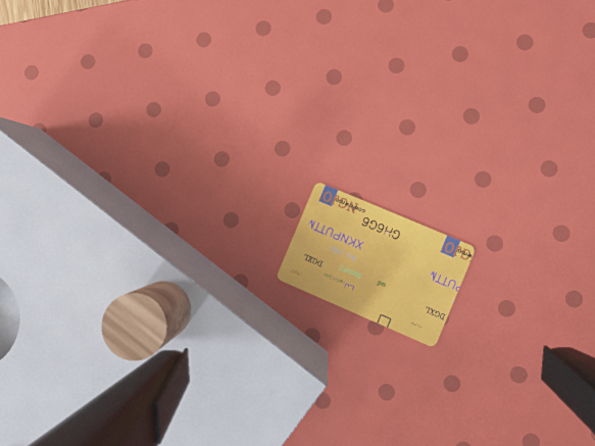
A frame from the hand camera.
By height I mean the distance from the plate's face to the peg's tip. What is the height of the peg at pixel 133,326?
~26mm.
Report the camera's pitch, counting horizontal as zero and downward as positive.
~85 degrees.
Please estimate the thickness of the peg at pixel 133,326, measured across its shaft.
~24mm.
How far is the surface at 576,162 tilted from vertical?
~90 degrees.
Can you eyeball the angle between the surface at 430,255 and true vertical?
~90 degrees.
